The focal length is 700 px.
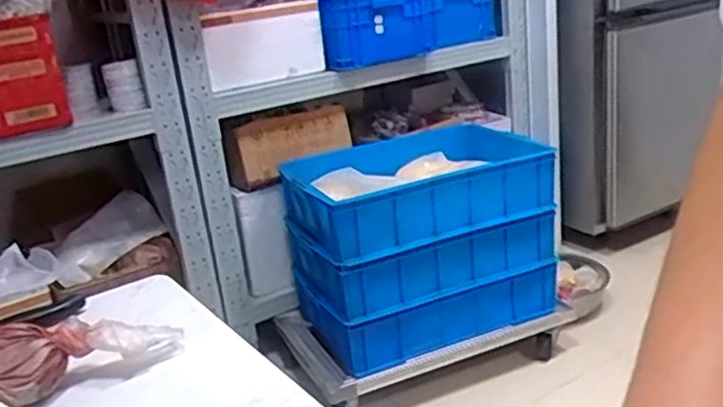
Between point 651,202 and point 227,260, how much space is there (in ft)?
5.147

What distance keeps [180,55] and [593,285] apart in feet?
4.582

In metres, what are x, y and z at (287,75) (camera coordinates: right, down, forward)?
(-0.197, -0.337, 1.860)

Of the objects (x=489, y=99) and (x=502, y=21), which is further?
(x=489, y=99)

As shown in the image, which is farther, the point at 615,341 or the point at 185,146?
the point at 615,341

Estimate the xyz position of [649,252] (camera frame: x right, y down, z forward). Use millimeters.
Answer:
(971, 166, 2370)

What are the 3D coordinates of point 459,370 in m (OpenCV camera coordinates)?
(0.263, 0.448, 1.882)

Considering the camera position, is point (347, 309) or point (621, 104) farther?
point (621, 104)

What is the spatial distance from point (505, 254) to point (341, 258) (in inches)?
18.60

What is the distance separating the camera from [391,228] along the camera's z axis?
1642 millimetres

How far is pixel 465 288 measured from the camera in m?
1.810

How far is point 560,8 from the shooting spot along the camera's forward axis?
228.7 centimetres

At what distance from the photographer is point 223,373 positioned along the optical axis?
49.6cm

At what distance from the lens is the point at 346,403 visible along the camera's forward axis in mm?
1726

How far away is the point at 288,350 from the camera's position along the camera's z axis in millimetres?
2048

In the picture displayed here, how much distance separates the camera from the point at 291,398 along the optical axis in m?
0.450

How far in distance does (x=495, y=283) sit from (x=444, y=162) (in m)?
0.398

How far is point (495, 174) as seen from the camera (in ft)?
5.694

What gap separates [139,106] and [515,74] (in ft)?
4.161

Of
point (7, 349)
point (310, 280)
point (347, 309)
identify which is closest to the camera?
point (7, 349)

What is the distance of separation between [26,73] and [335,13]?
2.558 feet

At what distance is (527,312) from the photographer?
6.231ft

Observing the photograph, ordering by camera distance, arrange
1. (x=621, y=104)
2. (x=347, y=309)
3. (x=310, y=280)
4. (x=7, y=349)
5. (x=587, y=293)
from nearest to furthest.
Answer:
(x=7, y=349), (x=347, y=309), (x=310, y=280), (x=587, y=293), (x=621, y=104)
